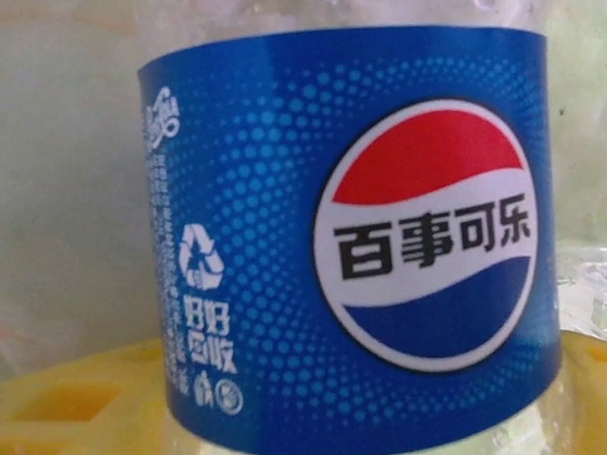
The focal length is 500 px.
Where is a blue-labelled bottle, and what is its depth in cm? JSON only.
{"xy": [344, 82], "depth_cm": 4.3}
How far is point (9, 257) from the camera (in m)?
0.079
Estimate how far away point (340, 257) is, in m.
0.044
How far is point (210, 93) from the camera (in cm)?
4.6
